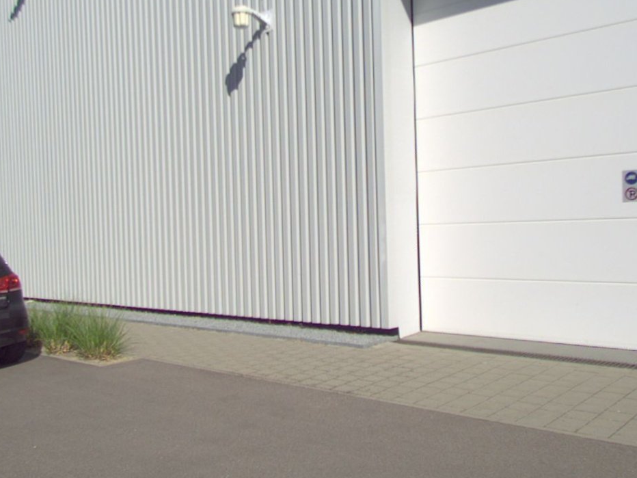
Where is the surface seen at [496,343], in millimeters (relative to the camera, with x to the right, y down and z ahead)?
(1926, 1106, 7545)

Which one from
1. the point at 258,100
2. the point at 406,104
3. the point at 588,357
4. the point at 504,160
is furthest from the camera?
the point at 258,100

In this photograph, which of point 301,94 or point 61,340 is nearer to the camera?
point 61,340

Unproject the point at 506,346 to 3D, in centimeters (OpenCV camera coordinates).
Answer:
(201, 113, 749)

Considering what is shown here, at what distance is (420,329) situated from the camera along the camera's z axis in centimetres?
808

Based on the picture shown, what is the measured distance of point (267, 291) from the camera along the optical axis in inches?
350

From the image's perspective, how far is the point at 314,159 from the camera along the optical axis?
8298mm

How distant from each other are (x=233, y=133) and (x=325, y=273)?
2.39 m

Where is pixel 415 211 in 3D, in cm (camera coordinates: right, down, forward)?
(114, -31, 813)

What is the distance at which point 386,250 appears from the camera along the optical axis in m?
7.66

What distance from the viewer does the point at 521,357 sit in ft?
23.6

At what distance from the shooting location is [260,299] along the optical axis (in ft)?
29.4

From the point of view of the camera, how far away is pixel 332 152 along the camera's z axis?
810cm

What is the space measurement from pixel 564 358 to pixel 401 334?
173 cm

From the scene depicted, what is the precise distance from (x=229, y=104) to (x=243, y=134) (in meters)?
0.51

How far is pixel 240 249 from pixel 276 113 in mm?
1840

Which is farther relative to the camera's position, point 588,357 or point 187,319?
point 187,319

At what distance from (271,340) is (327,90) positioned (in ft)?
9.75

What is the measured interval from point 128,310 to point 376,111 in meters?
5.73

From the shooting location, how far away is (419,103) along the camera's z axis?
8100mm

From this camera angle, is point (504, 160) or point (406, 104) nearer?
point (504, 160)

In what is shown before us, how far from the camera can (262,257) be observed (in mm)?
8901

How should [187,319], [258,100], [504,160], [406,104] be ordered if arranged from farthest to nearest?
1. [187,319]
2. [258,100]
3. [406,104]
4. [504,160]
